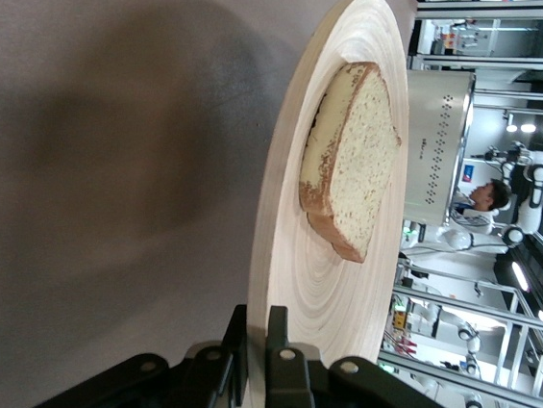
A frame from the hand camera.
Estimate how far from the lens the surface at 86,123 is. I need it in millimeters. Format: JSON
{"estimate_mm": 159}
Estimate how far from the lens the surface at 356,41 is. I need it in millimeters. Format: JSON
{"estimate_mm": 195}
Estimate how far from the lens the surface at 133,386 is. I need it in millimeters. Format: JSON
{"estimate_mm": 103}
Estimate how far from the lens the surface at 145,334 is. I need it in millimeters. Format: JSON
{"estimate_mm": 219}
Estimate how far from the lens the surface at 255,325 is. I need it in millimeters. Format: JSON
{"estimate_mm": 129}
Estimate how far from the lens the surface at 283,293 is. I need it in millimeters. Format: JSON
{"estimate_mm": 175}
